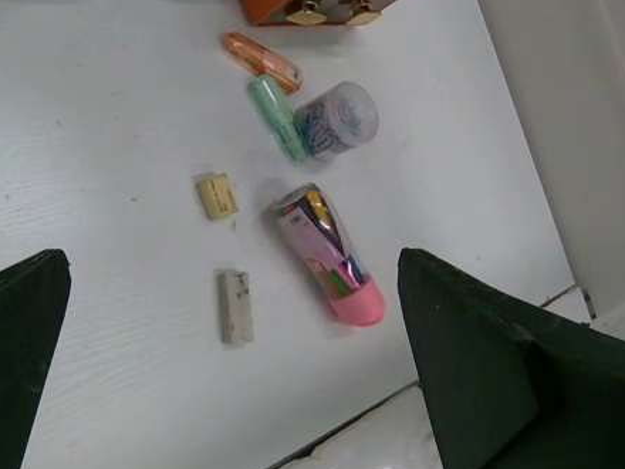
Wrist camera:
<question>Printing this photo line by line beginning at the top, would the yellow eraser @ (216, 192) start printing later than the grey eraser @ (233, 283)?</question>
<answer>No</answer>
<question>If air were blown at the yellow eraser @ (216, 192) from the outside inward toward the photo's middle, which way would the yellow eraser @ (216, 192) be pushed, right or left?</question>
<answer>Right</answer>
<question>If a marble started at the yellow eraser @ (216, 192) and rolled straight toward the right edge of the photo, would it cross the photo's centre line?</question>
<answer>Yes</answer>
